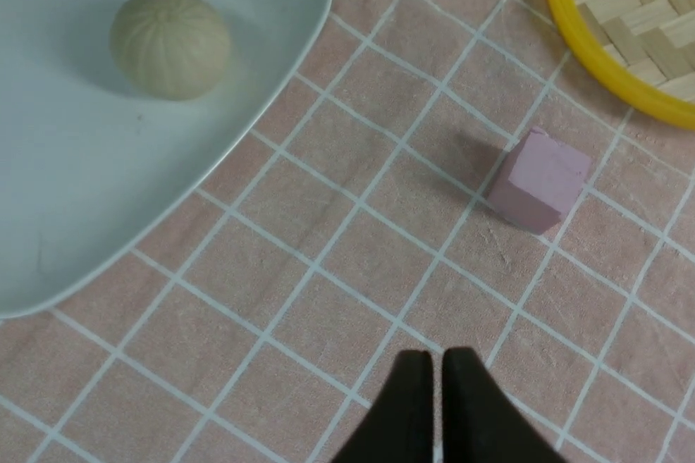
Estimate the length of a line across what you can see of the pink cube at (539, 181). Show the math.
Real size ≈ 4.6 cm
Opposite edges: (516, 223), (562, 143)
Size in the image = √((562 - 516)² + (223 - 143)²) = 92 px
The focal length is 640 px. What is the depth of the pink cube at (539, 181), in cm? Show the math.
Depth = focal length × real size / size in the image = 640 × 4.6 / 92 = 32.0 cm
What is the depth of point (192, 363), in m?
0.283
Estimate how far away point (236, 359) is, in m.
0.287
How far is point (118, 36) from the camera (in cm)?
28.1
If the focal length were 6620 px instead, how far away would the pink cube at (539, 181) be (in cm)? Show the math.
Depth = focal length × real size / size in the image = 6620 × 4.6 / 92 = 331.0 cm
